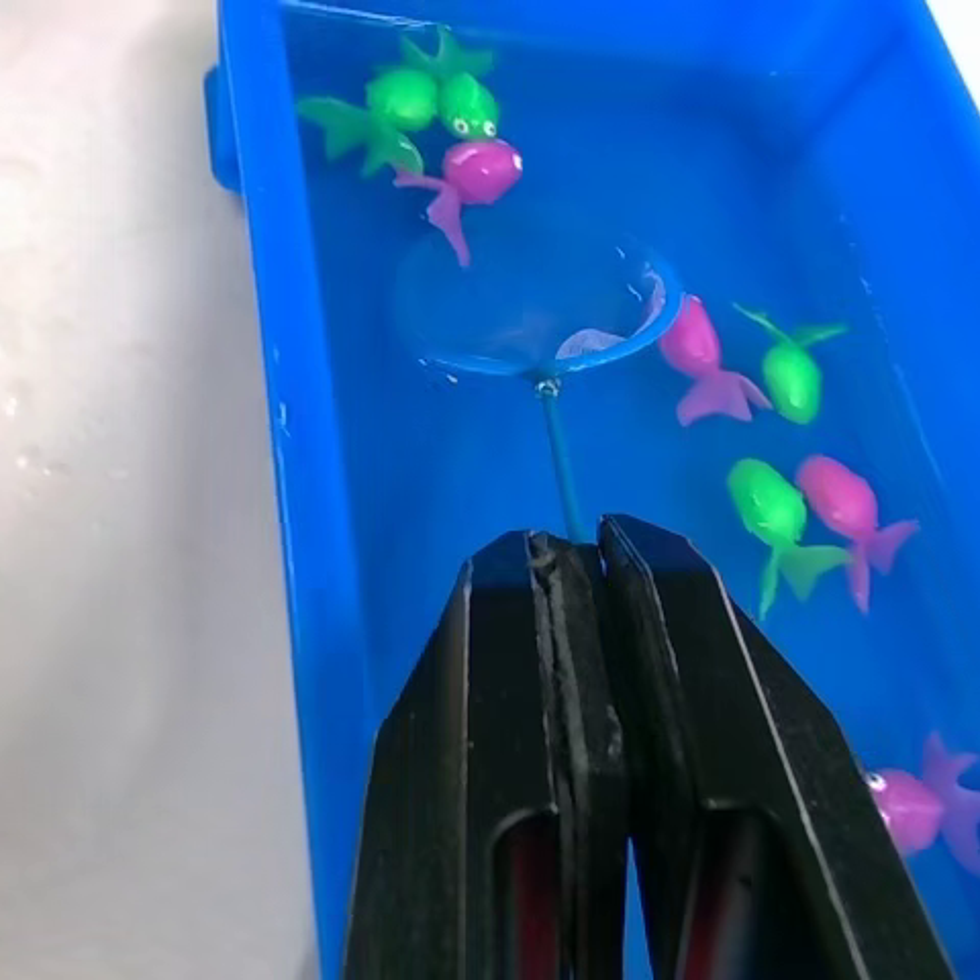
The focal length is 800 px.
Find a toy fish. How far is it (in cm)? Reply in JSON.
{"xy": [774, 515], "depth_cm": 19.5}
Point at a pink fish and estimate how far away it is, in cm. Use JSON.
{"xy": [478, 168], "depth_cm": 19.7}
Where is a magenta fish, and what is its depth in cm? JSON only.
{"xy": [719, 393], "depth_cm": 21.4}
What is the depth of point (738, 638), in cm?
6.8
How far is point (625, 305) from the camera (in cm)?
21.0
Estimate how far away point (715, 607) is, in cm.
7.0
